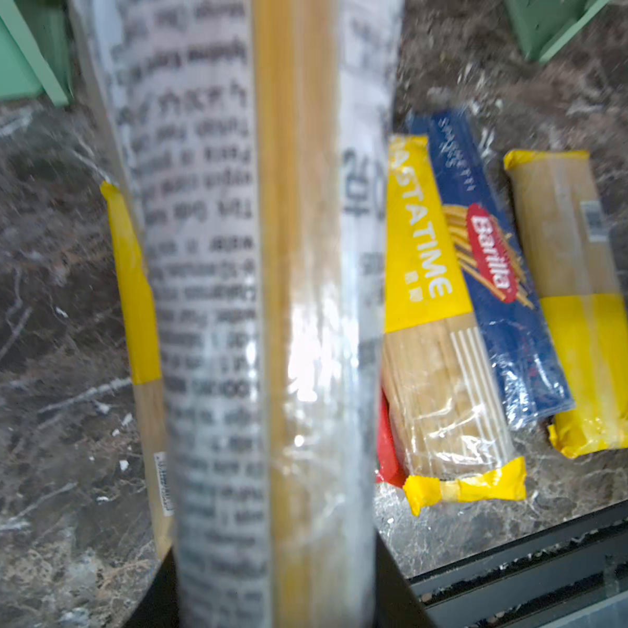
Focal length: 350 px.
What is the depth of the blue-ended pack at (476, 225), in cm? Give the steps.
Physical span ≈ 26.1 cm
Edge pixels: (437, 113), (543, 417)
Span in the image = √((543 − 437)² + (417 − 113)²) = 322 px
Distance from the camera = focal length × physical span / span in the image = 350 × 26.1 / 322 = 28.4 cm
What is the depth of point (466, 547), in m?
0.291
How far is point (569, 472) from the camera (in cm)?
31.4
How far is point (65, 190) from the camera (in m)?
0.302
